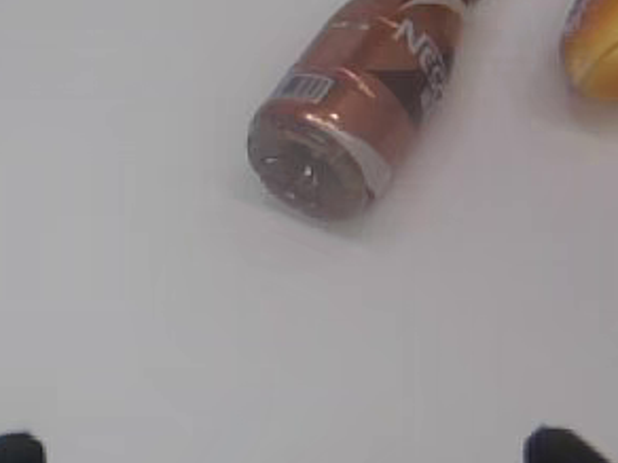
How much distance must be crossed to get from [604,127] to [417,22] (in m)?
0.095

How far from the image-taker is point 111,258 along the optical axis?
42.2 cm

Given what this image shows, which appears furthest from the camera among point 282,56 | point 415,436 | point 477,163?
point 282,56

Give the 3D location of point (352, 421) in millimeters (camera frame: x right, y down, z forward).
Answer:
(15, 68, 373)

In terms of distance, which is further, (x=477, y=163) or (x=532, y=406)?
(x=477, y=163)

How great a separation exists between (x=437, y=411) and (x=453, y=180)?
0.346ft

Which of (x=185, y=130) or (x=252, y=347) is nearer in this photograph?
(x=252, y=347)

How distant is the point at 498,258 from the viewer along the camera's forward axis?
1.347ft

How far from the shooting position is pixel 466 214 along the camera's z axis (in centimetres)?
42.4

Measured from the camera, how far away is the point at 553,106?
455 millimetres

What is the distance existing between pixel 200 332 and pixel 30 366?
2.60 inches

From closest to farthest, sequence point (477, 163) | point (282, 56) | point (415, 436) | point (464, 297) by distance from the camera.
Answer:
point (415, 436) → point (464, 297) → point (477, 163) → point (282, 56)

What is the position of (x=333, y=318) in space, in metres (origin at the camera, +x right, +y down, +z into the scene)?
(0.009, 0.033, 0.400)

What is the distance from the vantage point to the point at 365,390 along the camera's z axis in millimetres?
381

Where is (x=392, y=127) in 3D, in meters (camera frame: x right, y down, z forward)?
(0.032, -0.040, 0.400)

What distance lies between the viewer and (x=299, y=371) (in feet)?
1.270

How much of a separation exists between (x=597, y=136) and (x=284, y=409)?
17.9cm

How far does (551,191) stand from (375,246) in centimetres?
7.6

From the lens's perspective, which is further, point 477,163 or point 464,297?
point 477,163

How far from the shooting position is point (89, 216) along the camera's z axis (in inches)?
17.18

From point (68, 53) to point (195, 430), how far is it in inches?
8.34

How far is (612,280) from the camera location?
40.2cm

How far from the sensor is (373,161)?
0.393 metres
